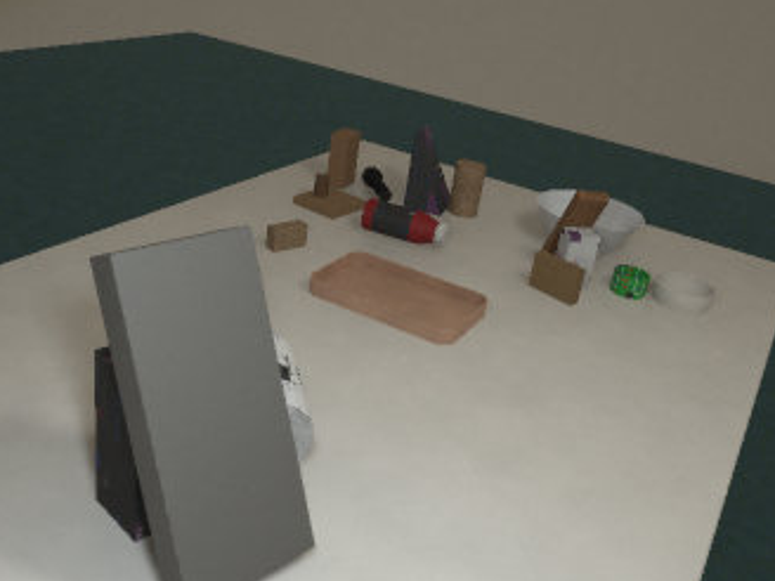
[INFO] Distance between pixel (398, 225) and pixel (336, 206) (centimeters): 12
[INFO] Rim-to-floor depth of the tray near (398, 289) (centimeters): 2
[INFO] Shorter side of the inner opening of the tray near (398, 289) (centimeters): 11
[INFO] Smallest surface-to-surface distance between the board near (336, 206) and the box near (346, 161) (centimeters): 3
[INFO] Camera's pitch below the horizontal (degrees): 26
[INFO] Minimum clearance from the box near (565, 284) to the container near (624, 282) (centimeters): 7
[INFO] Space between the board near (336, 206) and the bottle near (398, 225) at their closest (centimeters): 4
